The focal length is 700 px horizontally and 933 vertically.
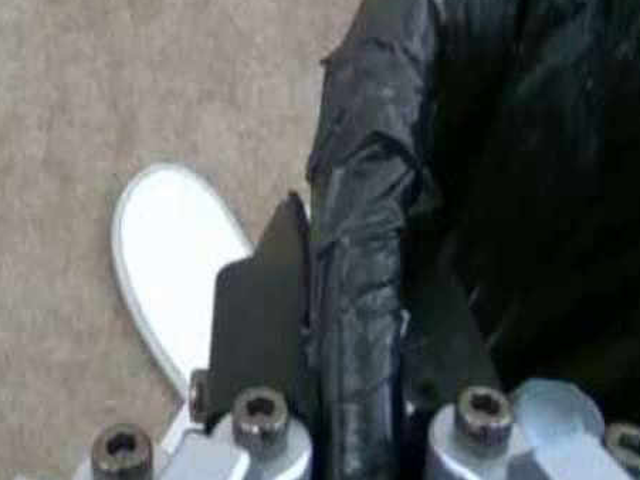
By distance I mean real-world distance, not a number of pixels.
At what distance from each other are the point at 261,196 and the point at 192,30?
0.166 metres

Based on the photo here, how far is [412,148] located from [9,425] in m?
0.422

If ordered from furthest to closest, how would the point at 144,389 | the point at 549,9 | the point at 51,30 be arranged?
1. the point at 51,30
2. the point at 144,389
3. the point at 549,9

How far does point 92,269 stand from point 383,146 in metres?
0.457

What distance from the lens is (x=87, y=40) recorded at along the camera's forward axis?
0.642m

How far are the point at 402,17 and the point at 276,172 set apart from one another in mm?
507

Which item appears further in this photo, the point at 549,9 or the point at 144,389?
the point at 144,389

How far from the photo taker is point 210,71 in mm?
669

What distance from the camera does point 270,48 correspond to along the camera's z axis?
70.8 centimetres

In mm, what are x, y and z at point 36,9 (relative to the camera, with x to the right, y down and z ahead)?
(-269, -164, 641)

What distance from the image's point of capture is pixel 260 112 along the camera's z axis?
66.3 centimetres

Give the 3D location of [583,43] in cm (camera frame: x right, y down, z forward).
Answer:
(5.7, -3.2, 15.7)

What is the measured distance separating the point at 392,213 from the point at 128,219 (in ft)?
1.494

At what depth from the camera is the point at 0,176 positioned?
547 millimetres

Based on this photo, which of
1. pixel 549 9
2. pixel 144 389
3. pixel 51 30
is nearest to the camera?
pixel 549 9

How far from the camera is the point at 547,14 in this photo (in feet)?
0.494

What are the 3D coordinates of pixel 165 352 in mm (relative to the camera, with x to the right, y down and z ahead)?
(-114, 62, 504)

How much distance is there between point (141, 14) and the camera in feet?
2.228

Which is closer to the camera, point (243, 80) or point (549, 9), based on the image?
point (549, 9)

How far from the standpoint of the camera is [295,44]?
72.3cm

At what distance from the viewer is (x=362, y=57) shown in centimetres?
12.9

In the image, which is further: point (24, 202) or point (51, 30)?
point (51, 30)

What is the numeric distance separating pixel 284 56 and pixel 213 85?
0.283 ft
